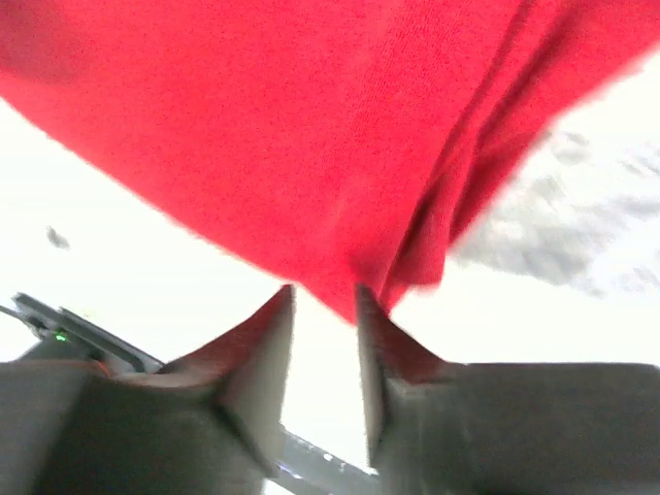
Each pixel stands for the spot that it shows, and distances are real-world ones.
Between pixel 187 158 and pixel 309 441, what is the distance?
0.839ft

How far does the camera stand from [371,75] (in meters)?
0.114

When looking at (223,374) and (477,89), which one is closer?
(223,374)

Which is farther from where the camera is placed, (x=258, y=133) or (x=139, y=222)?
(x=139, y=222)

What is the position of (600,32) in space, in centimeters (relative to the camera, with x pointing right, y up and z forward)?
(6.0, 4.9, 9.1)

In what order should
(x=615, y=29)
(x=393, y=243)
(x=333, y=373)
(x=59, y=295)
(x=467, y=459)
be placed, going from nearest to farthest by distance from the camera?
(x=467, y=459) → (x=615, y=29) → (x=393, y=243) → (x=333, y=373) → (x=59, y=295)

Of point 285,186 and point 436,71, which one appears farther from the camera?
point 285,186

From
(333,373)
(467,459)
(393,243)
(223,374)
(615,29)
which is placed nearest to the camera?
(467,459)

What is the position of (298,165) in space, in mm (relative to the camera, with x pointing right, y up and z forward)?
(-14, 28, 144)

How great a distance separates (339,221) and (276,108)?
4.5cm

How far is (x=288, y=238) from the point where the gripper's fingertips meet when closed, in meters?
0.032

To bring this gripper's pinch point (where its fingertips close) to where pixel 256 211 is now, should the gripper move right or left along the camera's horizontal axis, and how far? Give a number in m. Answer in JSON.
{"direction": "left", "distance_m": 0.028}

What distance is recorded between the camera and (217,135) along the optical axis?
15.0 centimetres

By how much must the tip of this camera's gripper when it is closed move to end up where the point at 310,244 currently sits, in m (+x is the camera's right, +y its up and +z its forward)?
(-0.006, 0.019, 0.015)

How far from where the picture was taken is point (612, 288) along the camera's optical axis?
135 mm

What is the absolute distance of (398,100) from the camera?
0.114 m

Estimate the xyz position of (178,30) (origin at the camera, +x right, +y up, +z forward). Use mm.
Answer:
(-53, 72, 134)

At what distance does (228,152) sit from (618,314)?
0.151m

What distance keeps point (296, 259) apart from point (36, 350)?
403mm

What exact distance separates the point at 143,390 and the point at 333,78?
10.3cm

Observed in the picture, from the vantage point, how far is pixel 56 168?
0.874 feet

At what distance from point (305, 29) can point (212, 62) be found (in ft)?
0.125

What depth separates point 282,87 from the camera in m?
0.129

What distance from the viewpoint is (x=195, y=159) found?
0.161m

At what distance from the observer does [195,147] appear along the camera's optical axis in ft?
0.518

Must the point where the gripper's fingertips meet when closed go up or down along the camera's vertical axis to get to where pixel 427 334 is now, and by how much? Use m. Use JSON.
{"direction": "down", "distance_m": 0.023}

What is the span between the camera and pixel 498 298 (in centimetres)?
15.9
